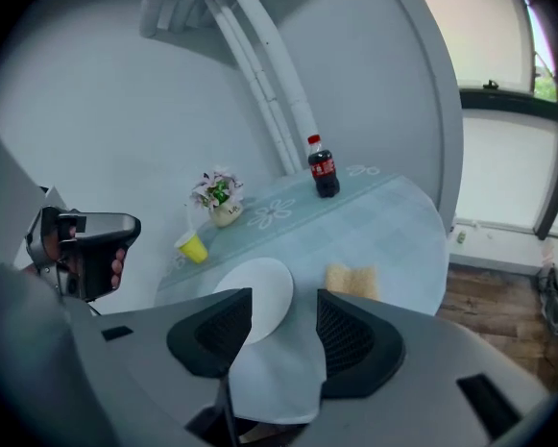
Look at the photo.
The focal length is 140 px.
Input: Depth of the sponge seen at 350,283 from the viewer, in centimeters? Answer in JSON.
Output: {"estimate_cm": 15.9}
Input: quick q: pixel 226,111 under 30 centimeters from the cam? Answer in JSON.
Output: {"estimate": false}
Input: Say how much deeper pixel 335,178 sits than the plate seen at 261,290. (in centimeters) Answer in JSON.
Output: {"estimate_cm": 12.4}
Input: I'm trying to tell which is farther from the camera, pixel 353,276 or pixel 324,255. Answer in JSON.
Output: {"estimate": "pixel 324,255"}
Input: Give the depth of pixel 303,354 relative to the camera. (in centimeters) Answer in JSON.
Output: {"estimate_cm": 12.8}
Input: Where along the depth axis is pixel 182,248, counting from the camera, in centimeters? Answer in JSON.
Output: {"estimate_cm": 33.5}
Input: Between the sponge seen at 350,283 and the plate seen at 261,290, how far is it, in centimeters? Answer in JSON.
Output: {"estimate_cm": 13.3}
